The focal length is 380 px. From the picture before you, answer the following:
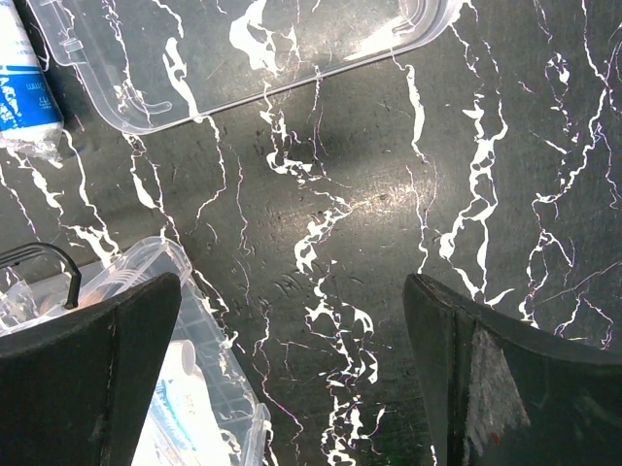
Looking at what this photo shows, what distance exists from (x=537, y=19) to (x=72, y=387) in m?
0.288

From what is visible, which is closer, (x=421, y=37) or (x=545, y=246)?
(x=421, y=37)

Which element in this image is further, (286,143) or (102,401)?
(286,143)

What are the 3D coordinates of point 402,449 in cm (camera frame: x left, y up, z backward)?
(-8.8, -20.6, -36.7)

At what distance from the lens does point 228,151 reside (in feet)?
0.860

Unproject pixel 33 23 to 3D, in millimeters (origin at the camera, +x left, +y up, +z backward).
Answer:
(172, 132, -234)

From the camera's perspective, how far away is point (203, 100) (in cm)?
25.0

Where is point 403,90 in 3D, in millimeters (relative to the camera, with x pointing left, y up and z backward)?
(-59, 94, -245)

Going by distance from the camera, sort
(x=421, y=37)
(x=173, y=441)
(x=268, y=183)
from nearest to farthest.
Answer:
1. (x=421, y=37)
2. (x=268, y=183)
3. (x=173, y=441)

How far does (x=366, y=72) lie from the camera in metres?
0.241

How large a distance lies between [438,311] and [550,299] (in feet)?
0.802

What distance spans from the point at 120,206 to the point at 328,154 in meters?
0.157

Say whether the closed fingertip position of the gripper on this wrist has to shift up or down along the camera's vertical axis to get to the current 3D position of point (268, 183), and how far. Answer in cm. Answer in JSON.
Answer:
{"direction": "up", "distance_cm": 5.4}

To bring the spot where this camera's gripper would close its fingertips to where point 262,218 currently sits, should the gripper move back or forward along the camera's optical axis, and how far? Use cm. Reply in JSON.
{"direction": "forward", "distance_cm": 13.1}

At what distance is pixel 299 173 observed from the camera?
267 mm

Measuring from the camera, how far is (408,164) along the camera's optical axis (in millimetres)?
263

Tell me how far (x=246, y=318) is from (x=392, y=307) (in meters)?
0.119

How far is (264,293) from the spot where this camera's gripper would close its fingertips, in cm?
16.0

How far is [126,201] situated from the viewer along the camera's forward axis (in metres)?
0.277

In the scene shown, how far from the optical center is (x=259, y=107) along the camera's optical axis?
0.822 feet

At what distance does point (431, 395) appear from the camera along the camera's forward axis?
0.387 ft

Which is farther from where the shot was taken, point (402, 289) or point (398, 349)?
point (398, 349)

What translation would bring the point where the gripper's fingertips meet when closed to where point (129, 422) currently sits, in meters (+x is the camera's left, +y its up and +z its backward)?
(0.042, -0.035, 0.044)

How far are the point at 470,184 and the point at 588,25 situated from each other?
0.113m

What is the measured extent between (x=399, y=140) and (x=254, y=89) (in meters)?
0.102

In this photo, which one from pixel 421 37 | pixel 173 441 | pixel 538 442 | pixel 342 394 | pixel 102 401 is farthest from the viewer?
pixel 342 394

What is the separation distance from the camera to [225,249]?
0.953 ft
